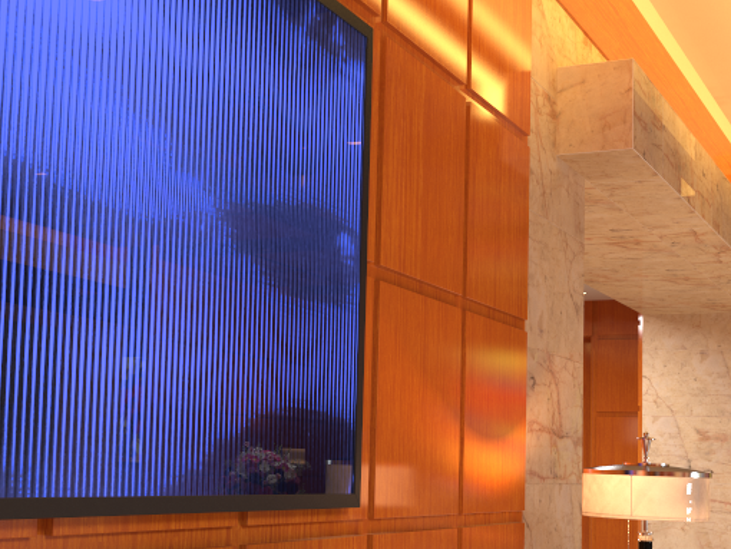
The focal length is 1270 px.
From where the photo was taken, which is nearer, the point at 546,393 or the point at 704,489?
the point at 704,489

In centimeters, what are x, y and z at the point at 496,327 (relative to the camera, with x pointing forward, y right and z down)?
(508, 52, 21)

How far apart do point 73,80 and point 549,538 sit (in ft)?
12.8

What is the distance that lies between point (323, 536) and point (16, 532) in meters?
1.40

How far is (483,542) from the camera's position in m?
4.86

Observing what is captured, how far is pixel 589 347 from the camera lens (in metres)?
13.9

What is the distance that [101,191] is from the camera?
262 centimetres

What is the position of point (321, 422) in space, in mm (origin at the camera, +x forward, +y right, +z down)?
(3521, -122, 411)

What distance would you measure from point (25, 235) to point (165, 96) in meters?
0.61

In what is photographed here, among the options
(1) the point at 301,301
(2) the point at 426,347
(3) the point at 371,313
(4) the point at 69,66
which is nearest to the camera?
(4) the point at 69,66

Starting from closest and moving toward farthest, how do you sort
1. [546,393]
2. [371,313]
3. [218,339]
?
1. [218,339]
2. [371,313]
3. [546,393]

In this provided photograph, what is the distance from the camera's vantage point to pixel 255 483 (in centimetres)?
317

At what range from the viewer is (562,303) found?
6.12 metres

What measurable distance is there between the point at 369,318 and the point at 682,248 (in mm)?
5012

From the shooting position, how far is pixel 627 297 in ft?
35.7

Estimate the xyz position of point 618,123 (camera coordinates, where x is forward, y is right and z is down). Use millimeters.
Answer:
(6002, 1158, -690)

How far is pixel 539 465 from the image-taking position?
571 cm

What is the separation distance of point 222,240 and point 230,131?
274 mm

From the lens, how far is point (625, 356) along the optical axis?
13.4 meters

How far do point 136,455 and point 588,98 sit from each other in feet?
12.8

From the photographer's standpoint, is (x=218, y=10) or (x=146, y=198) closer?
(x=146, y=198)

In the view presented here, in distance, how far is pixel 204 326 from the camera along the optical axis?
9.75ft

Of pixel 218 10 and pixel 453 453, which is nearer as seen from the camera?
pixel 218 10
